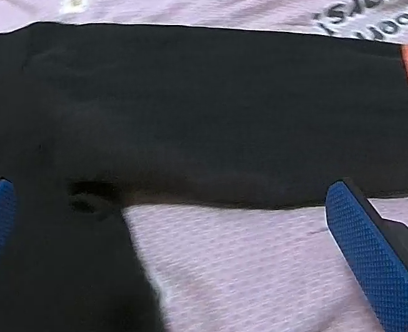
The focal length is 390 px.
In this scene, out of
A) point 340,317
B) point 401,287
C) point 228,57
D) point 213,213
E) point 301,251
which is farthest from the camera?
point 228,57

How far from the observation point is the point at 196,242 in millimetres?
183

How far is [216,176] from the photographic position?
0.625 feet

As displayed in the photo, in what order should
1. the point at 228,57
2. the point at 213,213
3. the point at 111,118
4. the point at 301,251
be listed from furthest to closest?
1. the point at 228,57
2. the point at 111,118
3. the point at 213,213
4. the point at 301,251

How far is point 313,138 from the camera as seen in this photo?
0.202 metres

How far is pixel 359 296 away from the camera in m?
0.152

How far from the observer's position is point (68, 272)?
176 mm

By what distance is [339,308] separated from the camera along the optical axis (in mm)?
149

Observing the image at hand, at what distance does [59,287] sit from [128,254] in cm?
3.8

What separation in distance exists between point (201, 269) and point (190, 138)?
70 millimetres

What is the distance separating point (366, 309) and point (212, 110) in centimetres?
13.6

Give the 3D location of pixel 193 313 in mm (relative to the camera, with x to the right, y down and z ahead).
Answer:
(-3, 67, 164)

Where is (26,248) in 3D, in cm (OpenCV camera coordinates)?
(-9.2, 4.8, 18.6)

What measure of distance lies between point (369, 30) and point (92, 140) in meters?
0.213

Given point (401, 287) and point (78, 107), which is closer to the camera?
point (401, 287)

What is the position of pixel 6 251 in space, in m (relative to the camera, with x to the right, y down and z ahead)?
(-0.103, 0.051, 0.185)

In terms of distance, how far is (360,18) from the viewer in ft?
0.870

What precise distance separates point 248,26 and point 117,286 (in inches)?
7.91

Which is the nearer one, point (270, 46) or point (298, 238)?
point (298, 238)

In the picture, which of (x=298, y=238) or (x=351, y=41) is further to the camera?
(x=351, y=41)

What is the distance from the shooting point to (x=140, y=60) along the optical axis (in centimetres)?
25.3

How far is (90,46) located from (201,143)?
13.0cm

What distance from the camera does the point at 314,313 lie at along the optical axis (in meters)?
0.145
